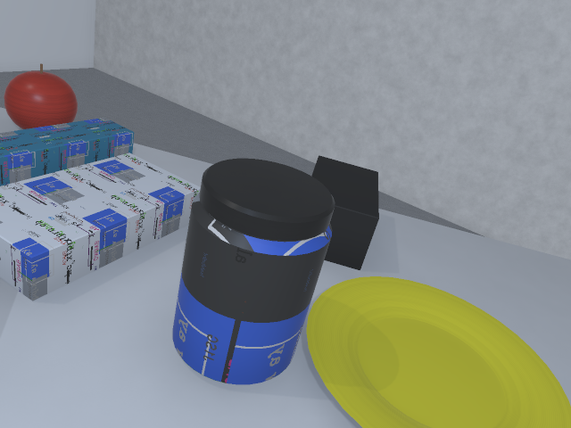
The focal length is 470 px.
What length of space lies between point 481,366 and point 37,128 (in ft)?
1.479

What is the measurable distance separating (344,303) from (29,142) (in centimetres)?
31.8

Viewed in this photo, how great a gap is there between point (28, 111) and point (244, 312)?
393 mm

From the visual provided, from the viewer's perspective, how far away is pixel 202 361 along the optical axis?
0.921 feet

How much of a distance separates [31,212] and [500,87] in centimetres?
226.8

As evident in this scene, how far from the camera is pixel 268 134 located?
2.909 m

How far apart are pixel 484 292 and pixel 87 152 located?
0.416 meters

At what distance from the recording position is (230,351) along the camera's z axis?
0.272 meters

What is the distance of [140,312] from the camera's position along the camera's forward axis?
0.328 metres

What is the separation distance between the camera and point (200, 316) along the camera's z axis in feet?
0.885

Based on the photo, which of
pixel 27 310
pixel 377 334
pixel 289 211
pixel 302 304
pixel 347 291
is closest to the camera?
pixel 289 211

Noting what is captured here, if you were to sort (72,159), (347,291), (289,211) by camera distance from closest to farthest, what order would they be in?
(289,211), (347,291), (72,159)

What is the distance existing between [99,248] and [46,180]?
0.281ft

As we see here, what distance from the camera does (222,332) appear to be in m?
0.266

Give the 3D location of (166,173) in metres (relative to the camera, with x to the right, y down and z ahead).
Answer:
(-0.114, -0.039, 0.447)

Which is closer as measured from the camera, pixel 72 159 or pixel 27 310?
pixel 27 310

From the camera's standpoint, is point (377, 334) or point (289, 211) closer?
point (289, 211)

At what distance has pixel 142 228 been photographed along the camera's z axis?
385mm

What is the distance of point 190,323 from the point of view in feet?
0.910

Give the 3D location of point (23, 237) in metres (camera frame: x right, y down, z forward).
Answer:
(-0.175, 0.016, 0.313)

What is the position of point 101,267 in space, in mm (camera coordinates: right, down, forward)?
(-142, 41, 360)

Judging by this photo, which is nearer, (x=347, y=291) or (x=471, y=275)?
(x=347, y=291)

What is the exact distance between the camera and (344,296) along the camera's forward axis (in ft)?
1.242
